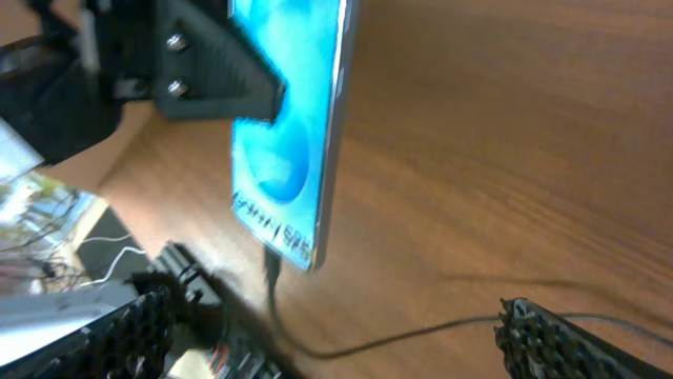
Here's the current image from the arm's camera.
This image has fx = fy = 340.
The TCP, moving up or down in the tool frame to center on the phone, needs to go 7.2 centimeters up.
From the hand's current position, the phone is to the left.
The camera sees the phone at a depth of 12.3 centimeters.
